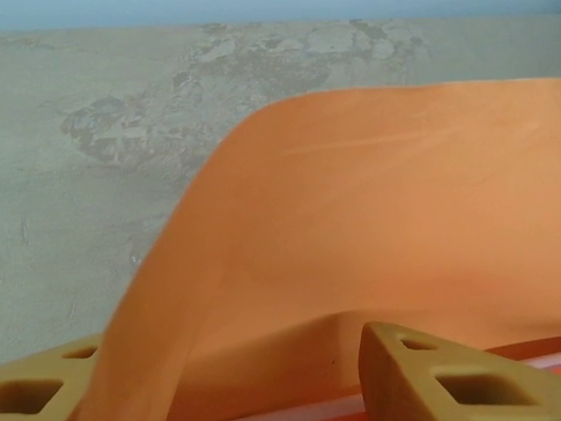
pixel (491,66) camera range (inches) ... 19.5
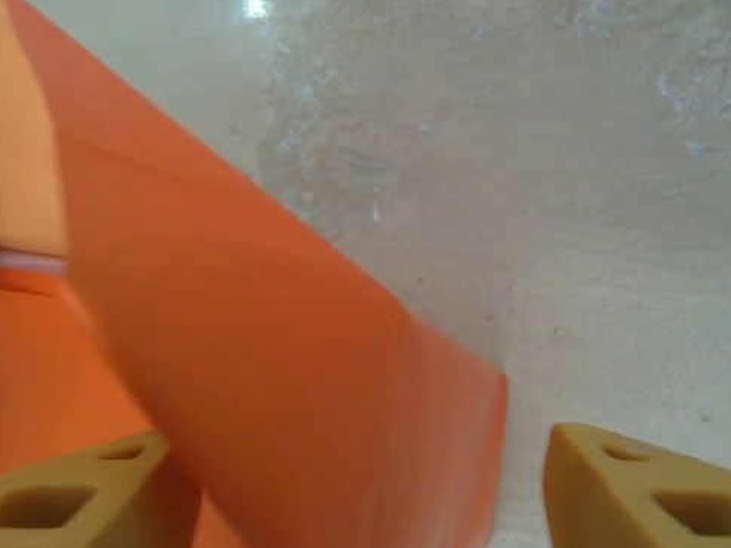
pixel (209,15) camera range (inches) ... 13.3
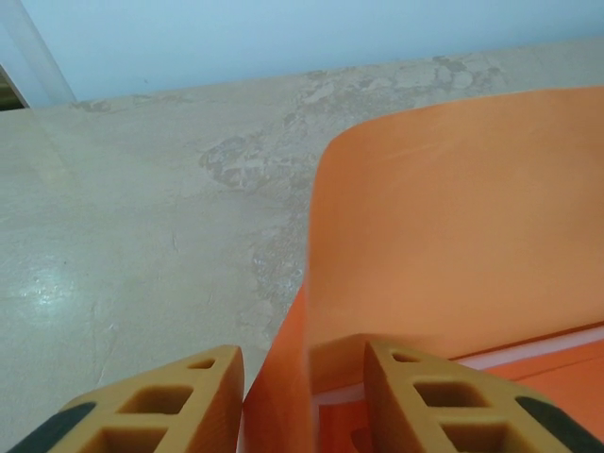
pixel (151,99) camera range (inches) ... 17.6
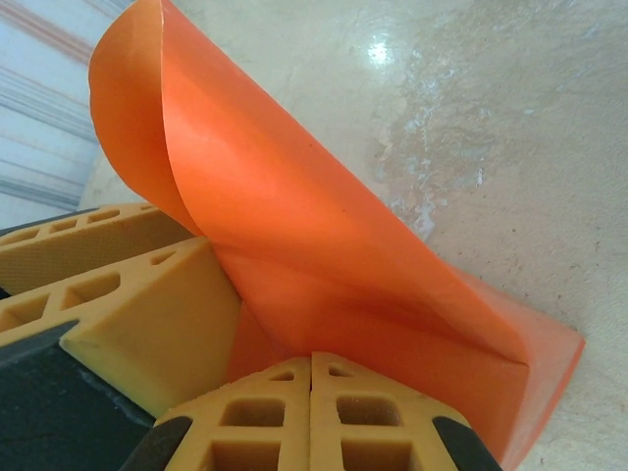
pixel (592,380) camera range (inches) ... 7.2
